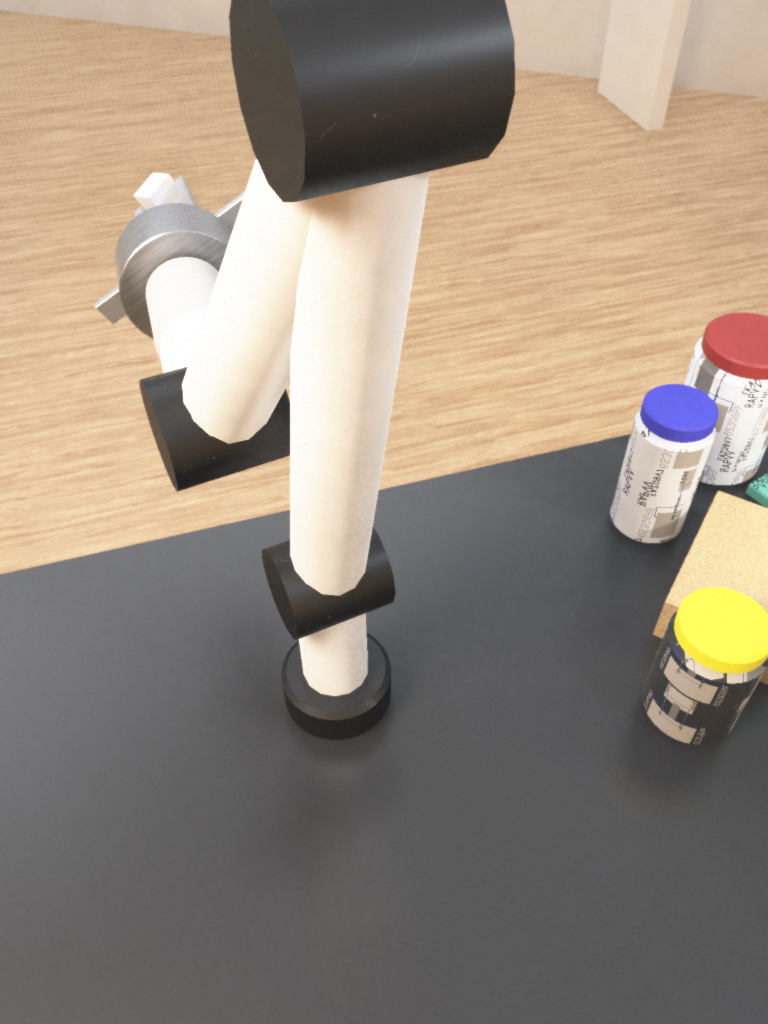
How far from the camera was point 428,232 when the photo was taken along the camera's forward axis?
2.48m

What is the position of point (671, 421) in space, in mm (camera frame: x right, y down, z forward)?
(212, -67, 631)

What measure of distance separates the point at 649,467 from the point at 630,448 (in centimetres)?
2.4

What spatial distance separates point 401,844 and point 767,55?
338.0 cm

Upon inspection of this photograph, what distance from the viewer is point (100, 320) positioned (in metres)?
2.19

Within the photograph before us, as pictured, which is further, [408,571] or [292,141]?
[408,571]

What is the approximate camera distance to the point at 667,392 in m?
0.65

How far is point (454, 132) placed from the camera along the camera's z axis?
243mm

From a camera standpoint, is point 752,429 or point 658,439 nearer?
point 658,439

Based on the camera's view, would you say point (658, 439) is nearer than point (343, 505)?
No

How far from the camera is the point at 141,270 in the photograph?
0.51 metres

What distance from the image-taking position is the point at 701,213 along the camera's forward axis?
254.8 cm

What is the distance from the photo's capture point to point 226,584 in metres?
0.69

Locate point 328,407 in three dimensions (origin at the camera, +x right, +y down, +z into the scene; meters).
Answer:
(-0.023, -0.042, 0.348)

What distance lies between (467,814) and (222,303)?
14.88 inches

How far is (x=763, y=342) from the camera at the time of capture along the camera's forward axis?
690 millimetres

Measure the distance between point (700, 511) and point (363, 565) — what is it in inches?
15.21
